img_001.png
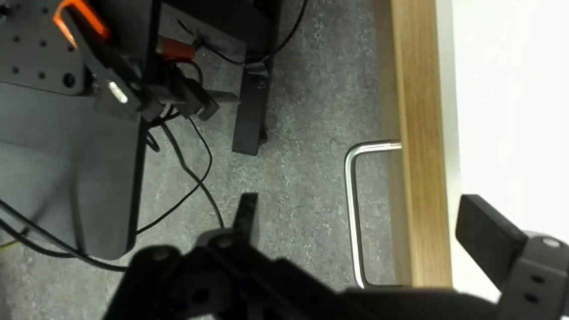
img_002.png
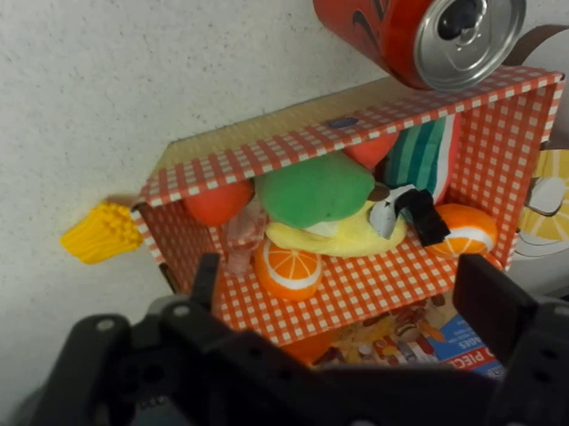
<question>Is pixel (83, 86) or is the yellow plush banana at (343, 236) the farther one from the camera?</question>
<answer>The yellow plush banana at (343, 236)</answer>
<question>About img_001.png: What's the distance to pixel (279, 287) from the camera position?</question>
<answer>8.8 cm</answer>
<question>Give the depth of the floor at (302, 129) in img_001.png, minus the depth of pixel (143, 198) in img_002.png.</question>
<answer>84.9 cm</answer>
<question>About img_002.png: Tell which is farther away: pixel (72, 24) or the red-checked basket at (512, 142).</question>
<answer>The red-checked basket at (512, 142)</answer>
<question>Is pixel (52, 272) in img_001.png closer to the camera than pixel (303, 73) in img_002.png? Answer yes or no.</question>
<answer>No</answer>
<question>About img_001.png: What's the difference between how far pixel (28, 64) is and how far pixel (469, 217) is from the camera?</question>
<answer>16.2 cm</answer>
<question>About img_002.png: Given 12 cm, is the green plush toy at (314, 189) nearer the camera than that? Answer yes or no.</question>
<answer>No</answer>
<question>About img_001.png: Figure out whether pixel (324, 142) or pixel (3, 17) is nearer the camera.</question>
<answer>Pixel (3, 17)</answer>
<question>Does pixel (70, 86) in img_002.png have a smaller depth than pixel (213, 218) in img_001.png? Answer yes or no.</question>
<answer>Yes</answer>
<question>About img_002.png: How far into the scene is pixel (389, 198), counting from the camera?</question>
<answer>34.2 cm</answer>
